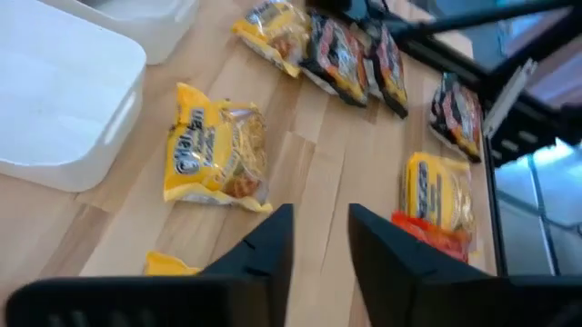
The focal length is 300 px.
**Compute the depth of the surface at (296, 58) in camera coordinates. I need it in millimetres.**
419 mm.

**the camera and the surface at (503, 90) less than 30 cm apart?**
no

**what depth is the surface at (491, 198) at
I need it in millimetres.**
Its depth is about 496 mm.

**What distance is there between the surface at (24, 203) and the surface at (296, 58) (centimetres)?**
34.6 cm

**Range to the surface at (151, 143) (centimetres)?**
Roughly 32.2 cm from the viewpoint.

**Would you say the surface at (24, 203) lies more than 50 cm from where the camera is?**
no

